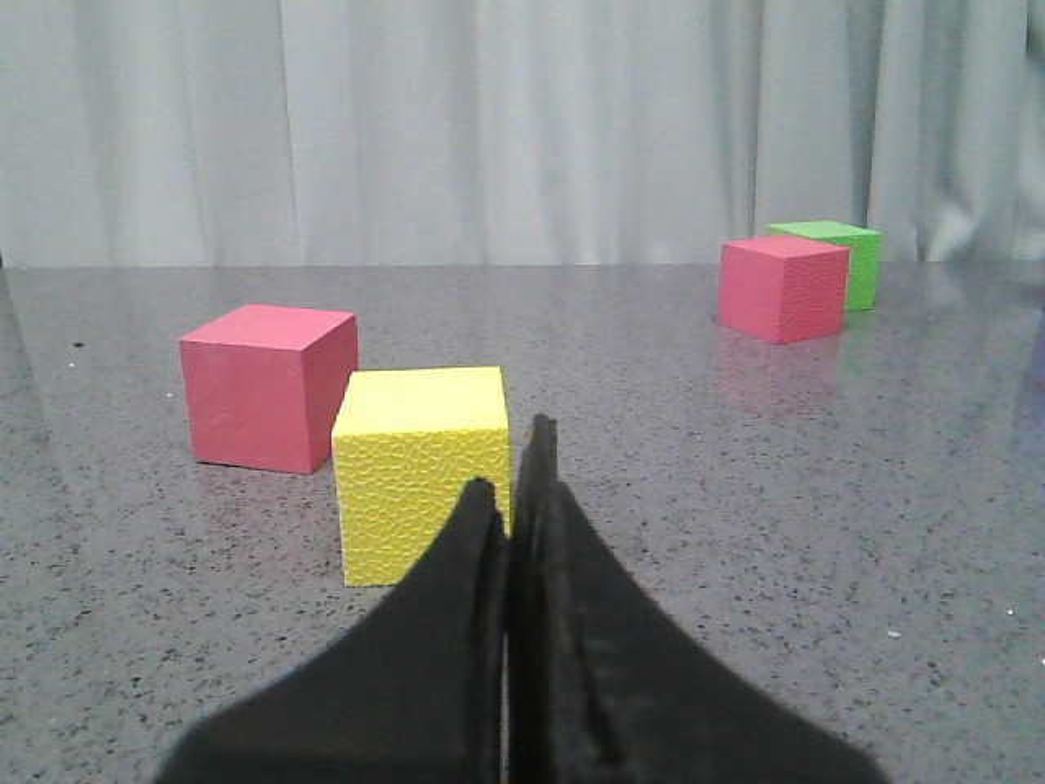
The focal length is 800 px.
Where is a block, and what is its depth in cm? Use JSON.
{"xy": [266, 368], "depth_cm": 35.4}
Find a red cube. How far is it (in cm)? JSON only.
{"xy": [781, 285], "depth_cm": 52.8}
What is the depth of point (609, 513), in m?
0.334
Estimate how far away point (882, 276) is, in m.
0.720
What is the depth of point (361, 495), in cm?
27.4
